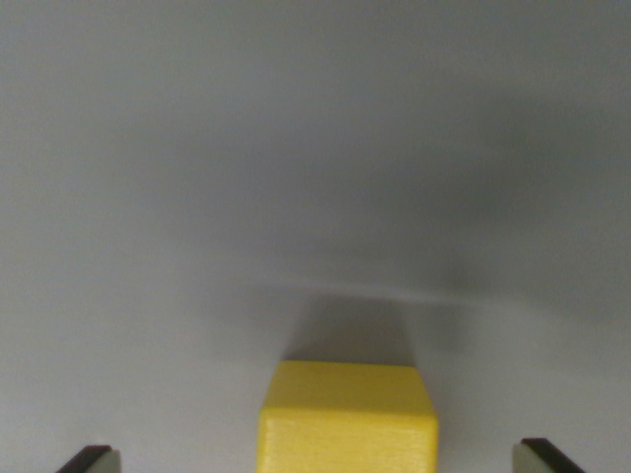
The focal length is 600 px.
**Question:** Check whether pixel column 340, row 125 lies at a greater depth than pixel column 430, row 433.
**Answer:** Yes.

